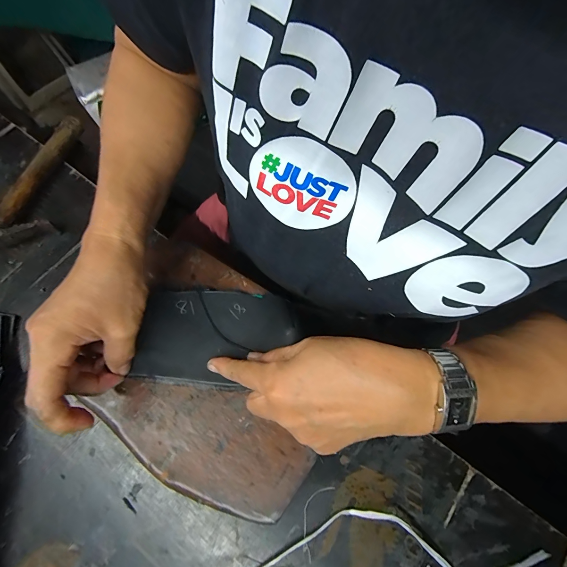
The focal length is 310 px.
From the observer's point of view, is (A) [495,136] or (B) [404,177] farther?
(B) [404,177]

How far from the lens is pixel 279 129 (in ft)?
0.579

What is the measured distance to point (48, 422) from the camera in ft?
0.681

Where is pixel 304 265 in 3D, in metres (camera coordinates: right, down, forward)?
(0.018, -0.015, 0.263)

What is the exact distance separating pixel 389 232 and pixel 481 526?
24.8 cm

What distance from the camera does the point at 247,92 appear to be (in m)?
0.171

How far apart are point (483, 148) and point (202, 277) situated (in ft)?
0.811

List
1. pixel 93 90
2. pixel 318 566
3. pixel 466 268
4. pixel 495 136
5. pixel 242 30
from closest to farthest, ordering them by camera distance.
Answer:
pixel 495 136, pixel 242 30, pixel 466 268, pixel 318 566, pixel 93 90

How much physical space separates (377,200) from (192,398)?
21.8cm

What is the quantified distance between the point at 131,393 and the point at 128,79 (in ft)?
0.891

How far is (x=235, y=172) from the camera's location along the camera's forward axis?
218mm

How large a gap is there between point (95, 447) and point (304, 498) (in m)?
0.186

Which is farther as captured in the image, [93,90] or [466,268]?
[93,90]

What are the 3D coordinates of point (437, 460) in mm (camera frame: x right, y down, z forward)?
(130, 149, 262)

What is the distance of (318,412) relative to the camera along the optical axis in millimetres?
197

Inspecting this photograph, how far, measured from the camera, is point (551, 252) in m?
0.155

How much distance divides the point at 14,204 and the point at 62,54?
1.404 m

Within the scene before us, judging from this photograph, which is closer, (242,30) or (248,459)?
(242,30)

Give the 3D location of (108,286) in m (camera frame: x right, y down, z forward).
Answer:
(-0.123, 0.002, 0.219)

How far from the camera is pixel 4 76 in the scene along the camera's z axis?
4.310ft

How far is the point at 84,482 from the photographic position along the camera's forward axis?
265mm

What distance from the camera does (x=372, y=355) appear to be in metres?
0.194

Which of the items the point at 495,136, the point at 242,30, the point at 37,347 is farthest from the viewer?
the point at 37,347
